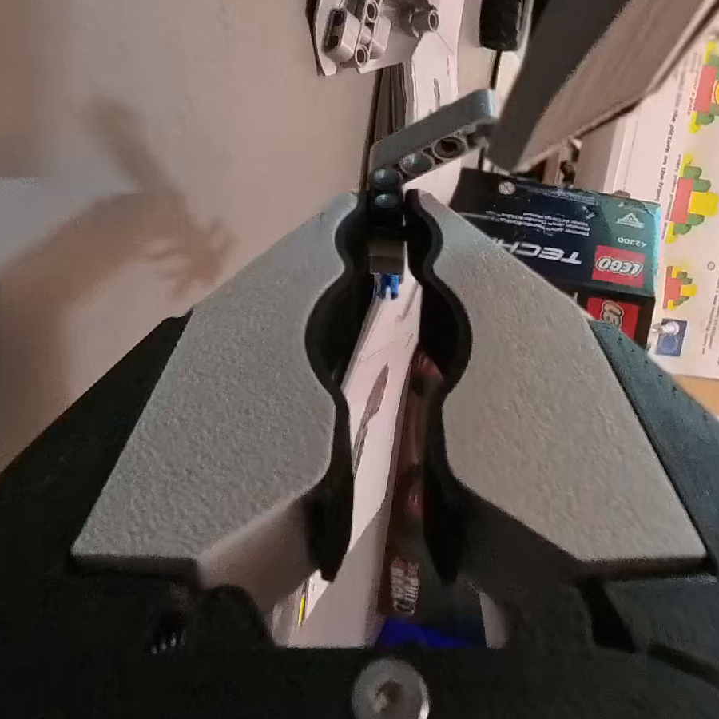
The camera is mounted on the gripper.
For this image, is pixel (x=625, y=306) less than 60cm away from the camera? yes
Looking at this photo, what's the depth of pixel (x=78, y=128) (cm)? 11.5cm
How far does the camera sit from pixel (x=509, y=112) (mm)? 89mm
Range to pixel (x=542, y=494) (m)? 0.073m
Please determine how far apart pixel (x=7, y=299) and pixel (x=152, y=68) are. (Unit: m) 0.055m
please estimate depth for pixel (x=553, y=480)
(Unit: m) 0.074m
